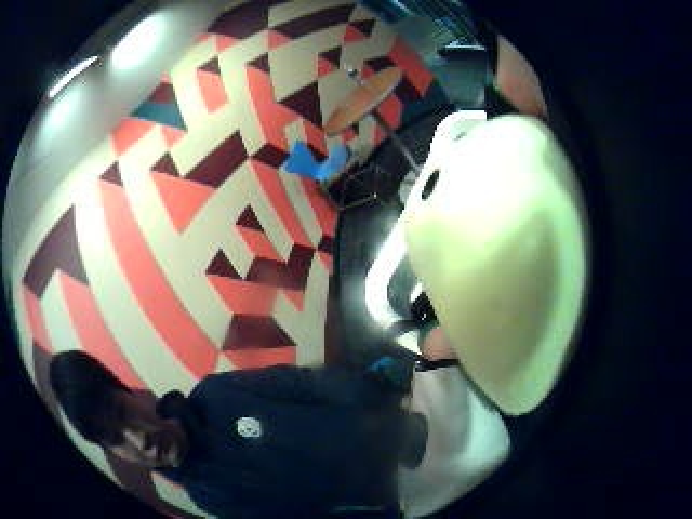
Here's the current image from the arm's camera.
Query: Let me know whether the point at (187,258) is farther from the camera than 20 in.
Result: Yes.
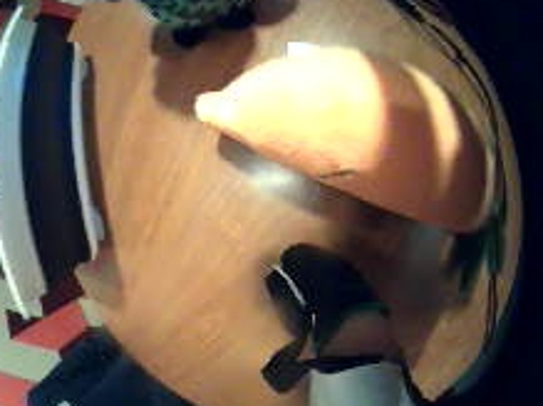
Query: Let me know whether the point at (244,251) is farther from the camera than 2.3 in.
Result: Yes.
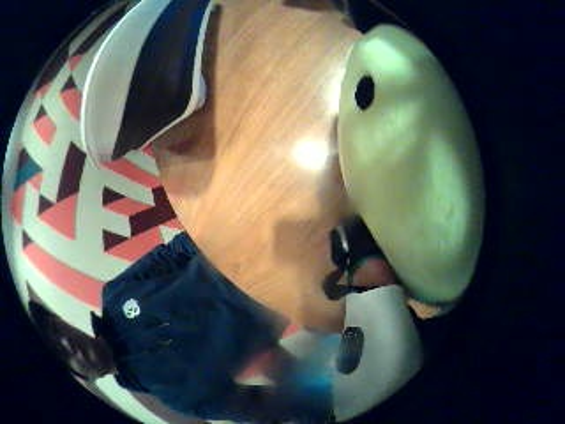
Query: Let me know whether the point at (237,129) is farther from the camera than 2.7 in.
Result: Yes.
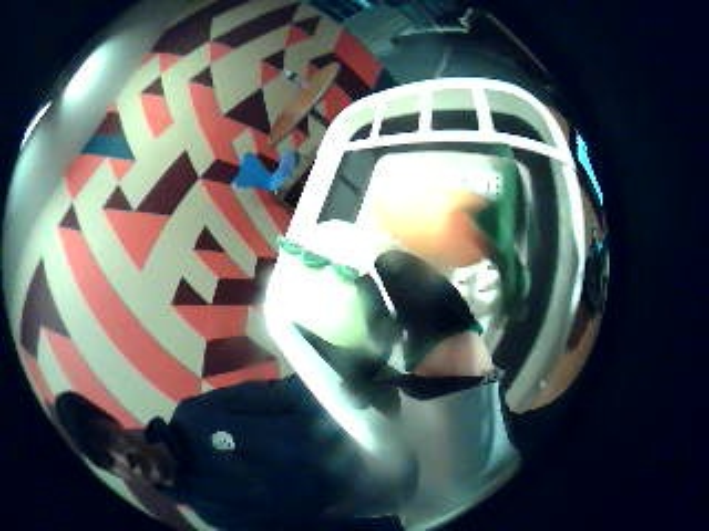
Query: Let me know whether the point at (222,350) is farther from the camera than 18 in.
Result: Yes.
